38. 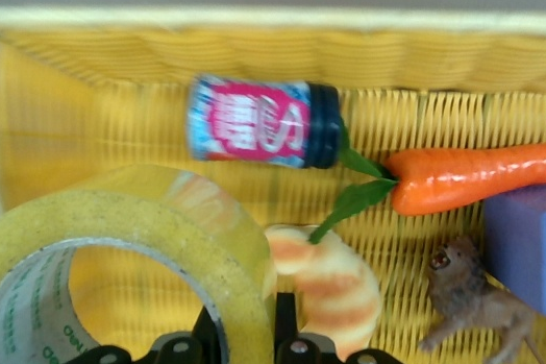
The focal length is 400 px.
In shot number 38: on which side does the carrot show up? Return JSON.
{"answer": "right"}

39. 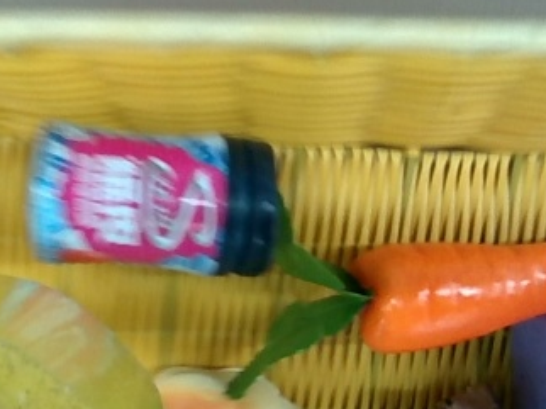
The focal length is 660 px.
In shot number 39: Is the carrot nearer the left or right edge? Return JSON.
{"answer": "right"}

